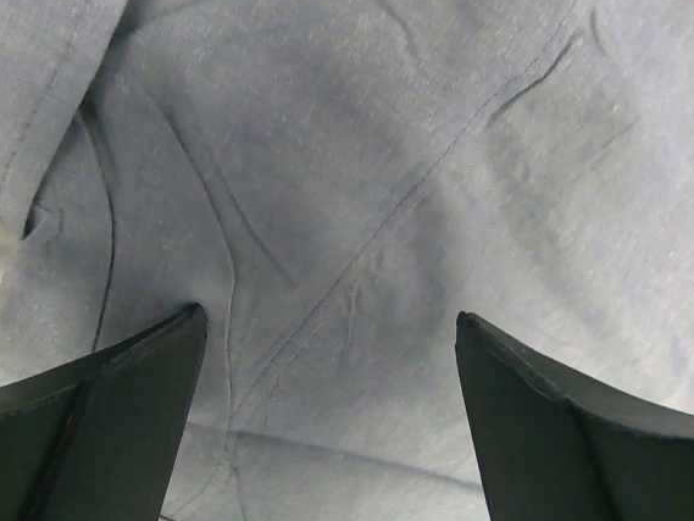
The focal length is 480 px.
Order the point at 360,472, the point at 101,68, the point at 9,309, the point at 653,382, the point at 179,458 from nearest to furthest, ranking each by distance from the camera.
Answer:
the point at 101,68, the point at 9,309, the point at 179,458, the point at 360,472, the point at 653,382

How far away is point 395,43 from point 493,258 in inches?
3.24

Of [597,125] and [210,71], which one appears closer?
[210,71]

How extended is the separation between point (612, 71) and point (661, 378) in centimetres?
15.8

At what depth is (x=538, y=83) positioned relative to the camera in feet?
0.449

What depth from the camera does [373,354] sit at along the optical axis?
0.579ft

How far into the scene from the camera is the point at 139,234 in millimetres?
132

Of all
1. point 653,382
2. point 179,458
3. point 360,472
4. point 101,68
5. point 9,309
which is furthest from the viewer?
point 653,382

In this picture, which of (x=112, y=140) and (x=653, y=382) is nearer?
(x=112, y=140)

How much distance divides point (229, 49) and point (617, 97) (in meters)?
0.122

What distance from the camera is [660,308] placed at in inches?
8.04

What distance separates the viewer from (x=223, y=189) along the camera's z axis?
0.420 ft

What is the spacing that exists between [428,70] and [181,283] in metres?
0.092

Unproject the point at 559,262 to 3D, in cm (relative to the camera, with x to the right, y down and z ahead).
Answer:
(7.9, 0.1, 17.6)

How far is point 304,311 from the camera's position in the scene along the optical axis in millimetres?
159

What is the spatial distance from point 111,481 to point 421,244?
0.348 ft

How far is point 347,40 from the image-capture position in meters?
0.116

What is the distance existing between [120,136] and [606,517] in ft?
0.417

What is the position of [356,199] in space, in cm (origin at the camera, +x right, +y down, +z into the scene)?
(0.3, -1.8, 13.9)

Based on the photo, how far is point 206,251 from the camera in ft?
0.452

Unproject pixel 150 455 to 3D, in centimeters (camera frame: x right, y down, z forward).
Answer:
(-4.6, 4.6, 11.1)

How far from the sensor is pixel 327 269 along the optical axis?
0.151 m

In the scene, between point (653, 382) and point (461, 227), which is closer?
point (461, 227)
